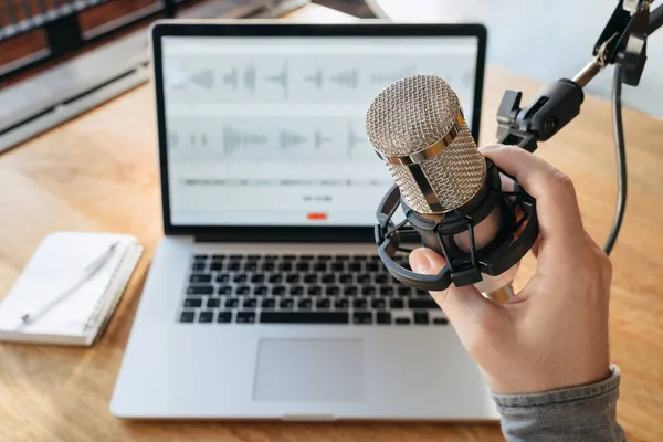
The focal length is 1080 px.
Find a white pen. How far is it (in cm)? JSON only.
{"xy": [74, 286], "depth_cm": 103.6}
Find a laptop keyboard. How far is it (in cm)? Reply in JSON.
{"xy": [301, 292], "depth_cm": 103.0}
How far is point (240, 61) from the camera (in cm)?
104.6
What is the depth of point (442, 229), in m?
0.727
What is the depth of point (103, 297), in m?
1.026
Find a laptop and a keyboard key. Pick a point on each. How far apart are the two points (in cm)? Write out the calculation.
Laptop: at (290, 231), depth ≈ 107.8 cm
Keyboard key: at (304, 317), depth ≈ 100.8 cm
Gap in the image plane ≈ 8.1 cm
Depth gap = 107.8 - 100.8 = 7.0 cm
Total distance = √(gap in the image plane² + depth gap²) = √(8.1² + 7.0²) = 10.7 cm
